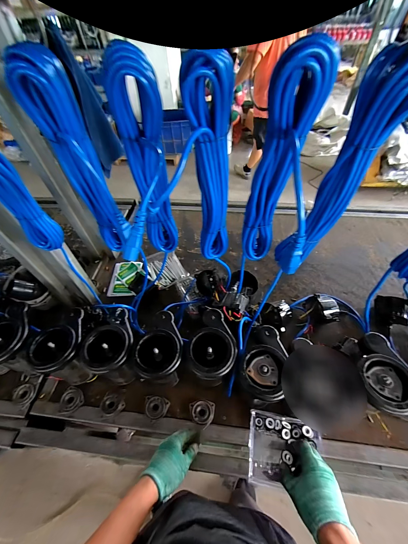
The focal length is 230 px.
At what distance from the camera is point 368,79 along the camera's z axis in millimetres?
246

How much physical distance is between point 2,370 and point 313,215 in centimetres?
95.5

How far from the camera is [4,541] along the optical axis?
3.220 ft

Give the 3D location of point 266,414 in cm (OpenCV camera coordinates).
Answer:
(16.3, 37.0, 58.8)

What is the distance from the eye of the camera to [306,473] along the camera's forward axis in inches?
16.17

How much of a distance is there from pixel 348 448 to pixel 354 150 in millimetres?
644

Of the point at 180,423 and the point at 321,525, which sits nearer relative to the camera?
the point at 321,525

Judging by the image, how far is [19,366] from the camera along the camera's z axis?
70.4cm

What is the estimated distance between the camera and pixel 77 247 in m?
1.05

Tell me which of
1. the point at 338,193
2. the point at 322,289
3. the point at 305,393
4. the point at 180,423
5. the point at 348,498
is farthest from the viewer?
the point at 348,498

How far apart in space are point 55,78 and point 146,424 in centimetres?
70.7

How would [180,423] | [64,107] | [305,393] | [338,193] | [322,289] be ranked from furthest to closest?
1. [322,289]
2. [180,423]
3. [305,393]
4. [338,193]
5. [64,107]

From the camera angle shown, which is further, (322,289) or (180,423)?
(322,289)

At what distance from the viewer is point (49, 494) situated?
1081 millimetres

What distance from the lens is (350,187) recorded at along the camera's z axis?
0.33 meters

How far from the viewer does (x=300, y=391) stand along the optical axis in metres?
0.49

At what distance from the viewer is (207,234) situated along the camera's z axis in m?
0.44

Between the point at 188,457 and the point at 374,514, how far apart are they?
1.20m

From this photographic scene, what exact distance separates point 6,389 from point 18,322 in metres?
0.23

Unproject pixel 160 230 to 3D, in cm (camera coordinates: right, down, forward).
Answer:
(-9.3, -8.8, 48.3)

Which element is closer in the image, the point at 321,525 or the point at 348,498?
the point at 321,525

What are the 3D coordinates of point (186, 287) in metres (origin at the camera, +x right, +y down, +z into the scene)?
(-0.063, 0.059, 0.840)

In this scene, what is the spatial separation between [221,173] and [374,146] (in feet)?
0.65
